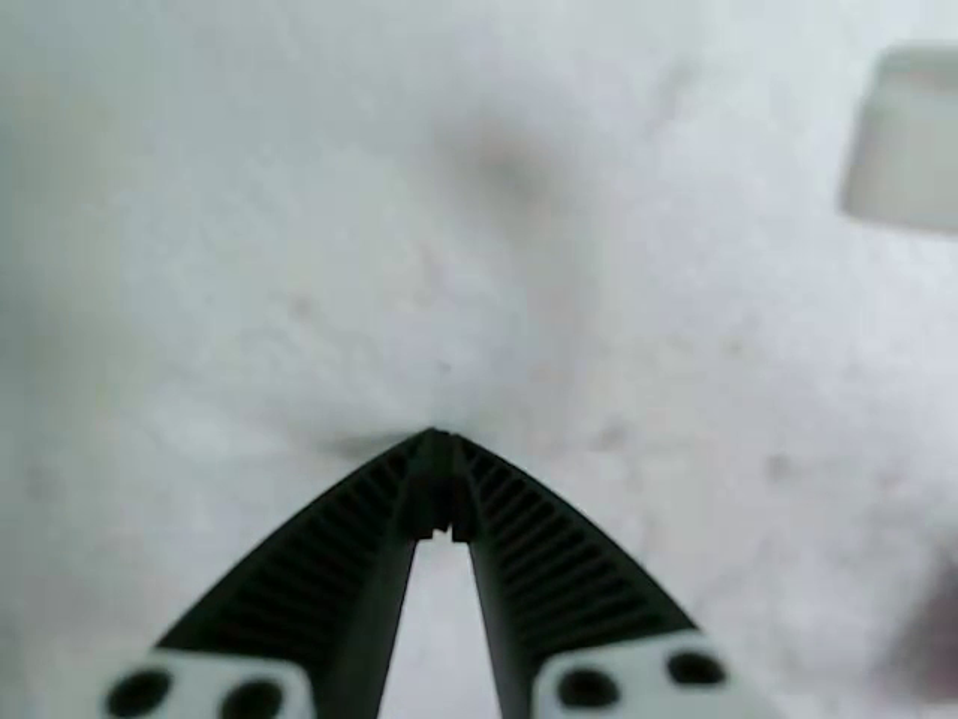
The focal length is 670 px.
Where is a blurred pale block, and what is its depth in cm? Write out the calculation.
Location: (906, 135)
Endpoints: (898, 48), (898, 225)
Size in the image = 225 - 48 = 177 px
True size ≈ 3.0 cm
Depth = focal length × true size / size in the image = 670 × 3.0 / 177 = 11.4 cm
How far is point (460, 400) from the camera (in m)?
0.141
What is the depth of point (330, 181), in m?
0.118
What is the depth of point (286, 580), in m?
0.093
